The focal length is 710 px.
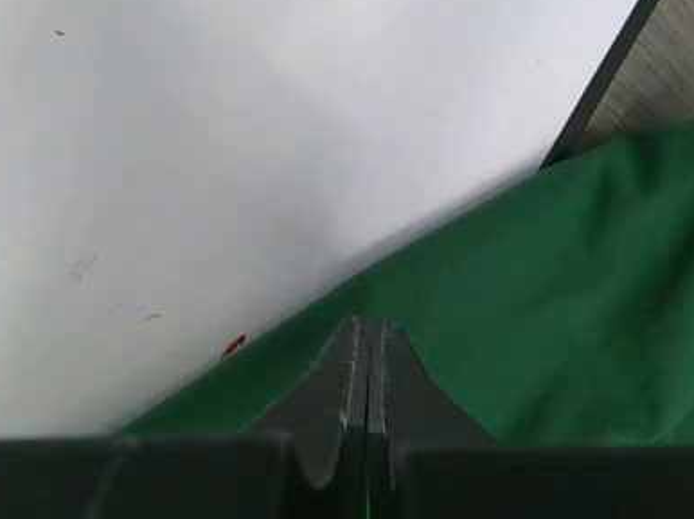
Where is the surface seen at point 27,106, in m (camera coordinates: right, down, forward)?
(-0.057, -0.027, 0.128)

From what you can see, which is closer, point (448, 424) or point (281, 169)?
point (448, 424)

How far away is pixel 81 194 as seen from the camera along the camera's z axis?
0.445 feet

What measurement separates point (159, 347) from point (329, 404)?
67 mm

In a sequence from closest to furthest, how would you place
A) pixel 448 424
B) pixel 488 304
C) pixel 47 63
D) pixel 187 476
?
pixel 187 476
pixel 448 424
pixel 47 63
pixel 488 304

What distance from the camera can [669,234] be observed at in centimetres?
18.2

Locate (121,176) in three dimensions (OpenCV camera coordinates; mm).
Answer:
(-43, -16, 138)

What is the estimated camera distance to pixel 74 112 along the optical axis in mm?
131

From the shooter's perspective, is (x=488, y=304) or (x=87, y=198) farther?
(x=488, y=304)

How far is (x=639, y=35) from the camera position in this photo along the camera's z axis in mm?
188

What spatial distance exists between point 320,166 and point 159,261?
0.131ft

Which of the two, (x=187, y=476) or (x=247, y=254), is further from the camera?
(x=247, y=254)

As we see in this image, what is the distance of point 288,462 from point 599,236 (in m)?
0.16

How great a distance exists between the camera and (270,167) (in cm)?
15.1

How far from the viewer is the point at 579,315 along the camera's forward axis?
0.608ft

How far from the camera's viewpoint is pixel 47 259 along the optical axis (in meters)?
0.14

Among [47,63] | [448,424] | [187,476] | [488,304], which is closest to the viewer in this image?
[187,476]

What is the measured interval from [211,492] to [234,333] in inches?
4.90

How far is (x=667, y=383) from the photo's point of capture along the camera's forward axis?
187mm

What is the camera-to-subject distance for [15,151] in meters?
0.13

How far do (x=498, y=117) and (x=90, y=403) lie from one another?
114 mm

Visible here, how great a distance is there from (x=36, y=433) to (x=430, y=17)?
0.12 metres

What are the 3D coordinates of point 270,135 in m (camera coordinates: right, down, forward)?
(-0.016, -0.026, 0.149)
